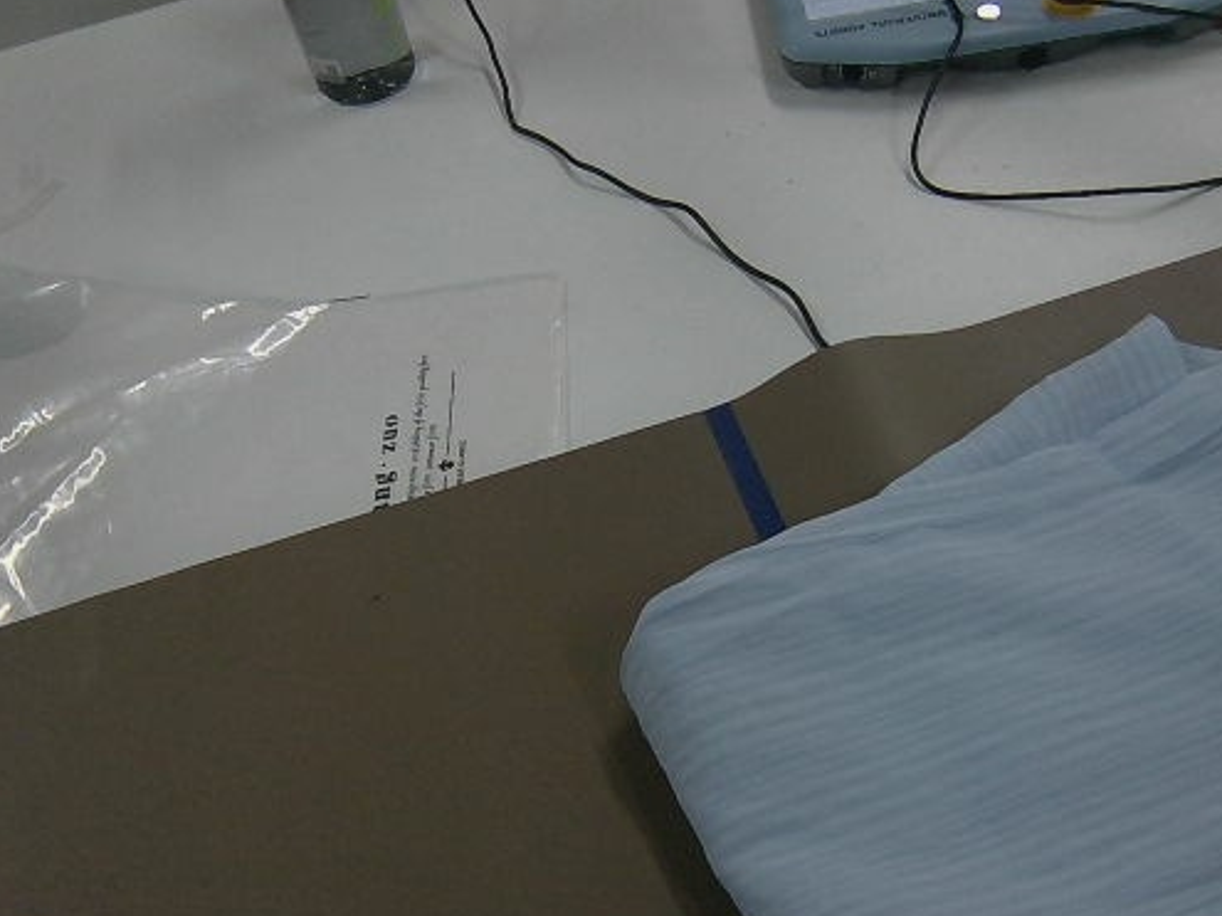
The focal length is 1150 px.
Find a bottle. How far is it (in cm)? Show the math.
Position in the image: (344, 11)
Endpoints: (299, 39), (395, 7)
Size in the image = √((395 − 299)² + (39 − 7)²) = 101 px
True size ≈ 6.5 cm
Distance = focal length × true size / size in the image = 1150 × 6.5 / 101 = 74.0 cm
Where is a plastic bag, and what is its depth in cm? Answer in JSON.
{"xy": [102, 435], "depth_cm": 57.1}
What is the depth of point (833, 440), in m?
0.406
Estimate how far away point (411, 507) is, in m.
0.412
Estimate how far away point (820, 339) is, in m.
0.579
